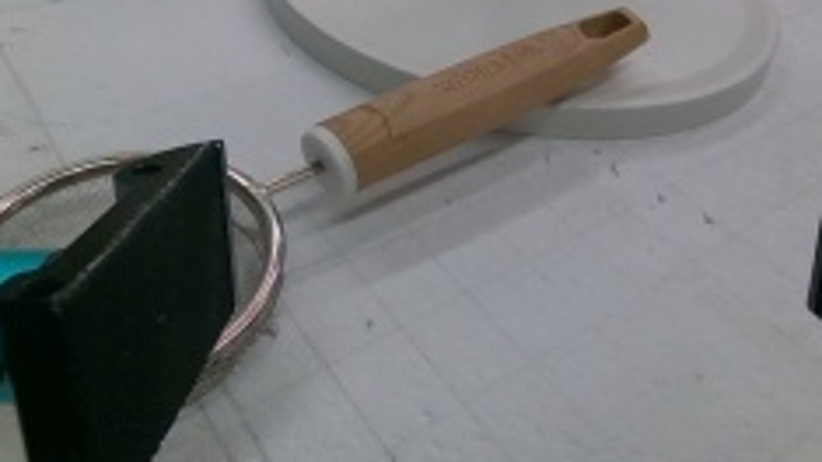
viewer distance to the tapered handle @ (480, 89): 209 millimetres
the tapered handle @ (480, 89) width, estimated: 19 millimetres
